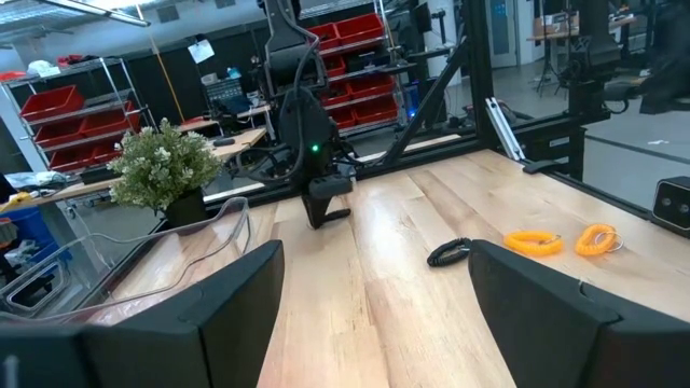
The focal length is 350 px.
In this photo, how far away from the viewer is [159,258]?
0.623 meters

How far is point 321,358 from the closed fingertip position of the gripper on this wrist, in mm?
253

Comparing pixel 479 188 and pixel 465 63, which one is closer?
pixel 479 188

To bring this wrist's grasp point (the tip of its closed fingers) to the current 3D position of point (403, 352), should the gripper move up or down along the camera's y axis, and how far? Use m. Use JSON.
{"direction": "down", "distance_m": 0.118}

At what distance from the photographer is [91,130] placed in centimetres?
350.5

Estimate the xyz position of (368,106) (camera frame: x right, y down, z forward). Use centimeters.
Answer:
(20.4, -92.4, 353.6)

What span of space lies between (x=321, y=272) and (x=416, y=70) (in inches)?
133.06

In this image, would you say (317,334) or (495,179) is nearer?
(317,334)

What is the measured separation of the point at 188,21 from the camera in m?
3.493

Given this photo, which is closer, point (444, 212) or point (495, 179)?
point (444, 212)

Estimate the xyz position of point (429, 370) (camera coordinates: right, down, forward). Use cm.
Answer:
(6.7, 14.1, 28.3)

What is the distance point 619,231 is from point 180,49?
13.155 feet

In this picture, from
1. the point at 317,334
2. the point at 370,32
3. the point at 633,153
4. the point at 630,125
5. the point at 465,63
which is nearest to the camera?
the point at 317,334

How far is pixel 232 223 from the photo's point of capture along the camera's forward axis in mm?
696

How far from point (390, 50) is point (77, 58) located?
3.108 meters

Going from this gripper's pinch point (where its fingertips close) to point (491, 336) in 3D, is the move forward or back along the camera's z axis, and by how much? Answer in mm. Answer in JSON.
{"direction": "forward", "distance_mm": 191}

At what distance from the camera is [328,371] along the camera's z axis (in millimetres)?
307

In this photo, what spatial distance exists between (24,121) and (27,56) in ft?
2.083

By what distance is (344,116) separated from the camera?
3.523 m

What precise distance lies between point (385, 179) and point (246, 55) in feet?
11.211

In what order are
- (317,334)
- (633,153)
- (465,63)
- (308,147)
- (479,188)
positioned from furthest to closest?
(633,153)
(465,63)
(479,188)
(308,147)
(317,334)

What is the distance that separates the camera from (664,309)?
0.939 feet

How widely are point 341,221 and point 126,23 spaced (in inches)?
157.39

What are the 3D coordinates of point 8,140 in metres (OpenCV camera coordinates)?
(-3.293, -0.550, 3.351)

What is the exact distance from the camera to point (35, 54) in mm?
3408

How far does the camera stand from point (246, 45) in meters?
3.599

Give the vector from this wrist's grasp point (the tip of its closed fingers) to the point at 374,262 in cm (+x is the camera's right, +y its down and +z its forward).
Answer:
(2.4, 6.5, 34.3)
